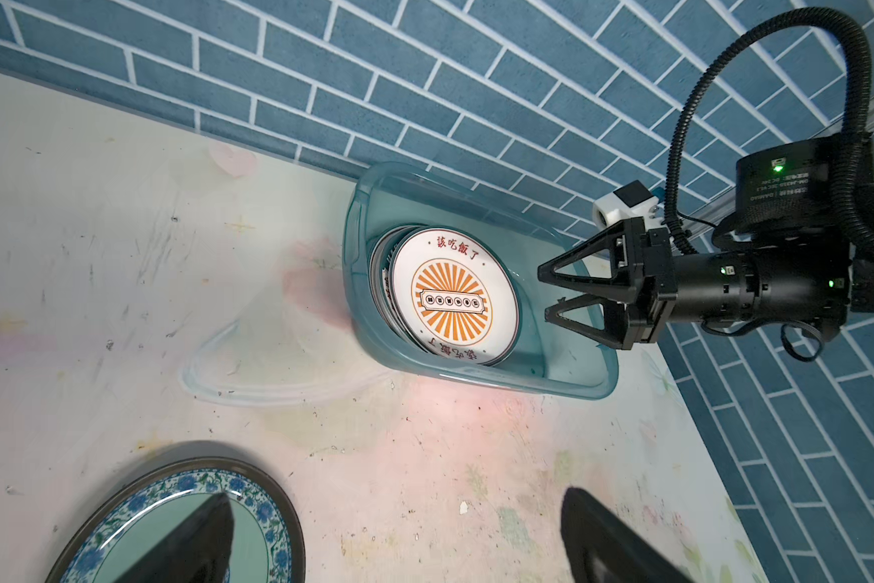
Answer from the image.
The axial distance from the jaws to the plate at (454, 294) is 31 centimetres.
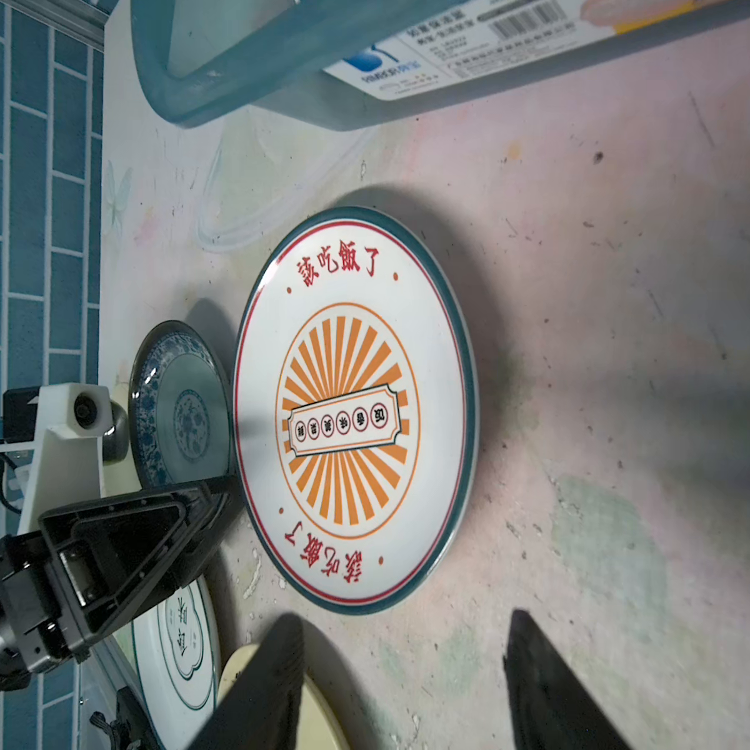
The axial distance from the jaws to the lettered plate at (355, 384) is 13 centimetres.
